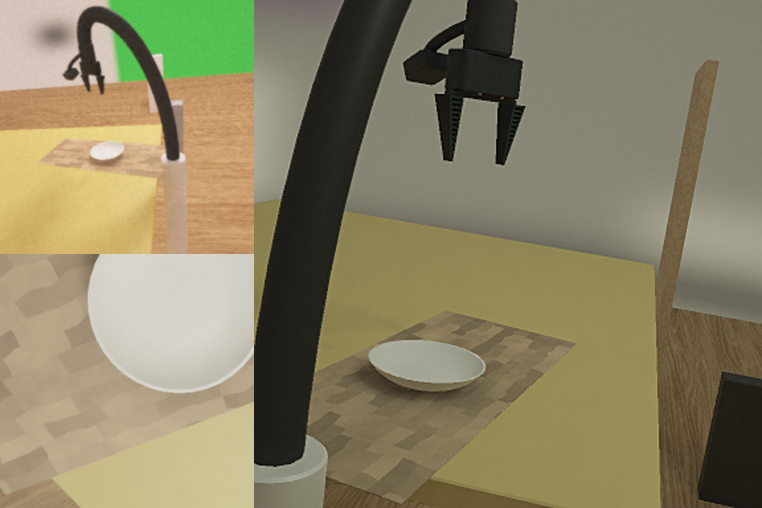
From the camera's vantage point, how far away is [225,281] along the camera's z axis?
32.9 cm

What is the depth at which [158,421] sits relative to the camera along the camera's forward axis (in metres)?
0.393

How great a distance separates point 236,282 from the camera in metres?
0.325

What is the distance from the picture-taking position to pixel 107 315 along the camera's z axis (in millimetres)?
345
